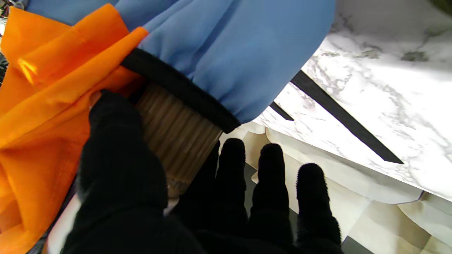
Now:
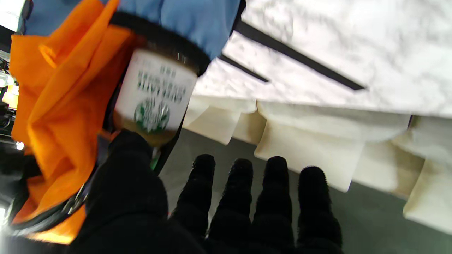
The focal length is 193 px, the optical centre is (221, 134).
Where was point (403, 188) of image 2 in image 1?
out of view
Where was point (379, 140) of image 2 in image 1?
[386, 202]
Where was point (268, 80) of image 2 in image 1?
[292, 118]
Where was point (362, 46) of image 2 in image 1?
[421, 127]
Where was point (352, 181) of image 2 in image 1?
[348, 235]
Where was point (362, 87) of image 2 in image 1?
[396, 160]
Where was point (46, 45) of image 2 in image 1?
[28, 61]
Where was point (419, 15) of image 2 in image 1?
out of view
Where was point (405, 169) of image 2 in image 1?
[407, 240]
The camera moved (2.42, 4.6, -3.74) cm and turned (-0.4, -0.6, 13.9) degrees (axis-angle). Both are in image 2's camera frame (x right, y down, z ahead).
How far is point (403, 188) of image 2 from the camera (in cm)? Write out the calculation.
Same point in image 1: out of view, so can't triangulate
Depth ≈ 46.0 cm
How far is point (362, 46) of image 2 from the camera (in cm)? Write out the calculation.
Same point in image 1: (421, 127)
Lens distortion: small
Without the rotation = (421, 127) rotated by (0.4, 0.6, -13.9) degrees = (418, 77)
Disparity in x = 418 − 362 = 56 px
Pixels from centre = 418 − 221 = 197 px
Depth = (focal length × move right − pixels from centre × move ahead) / disparity = (193 × 2.42 − 197 × (-3.74)) / 56 = (467.06 − (-736.78)) / 56 = 1203.84 / 56 = 21.5 cm
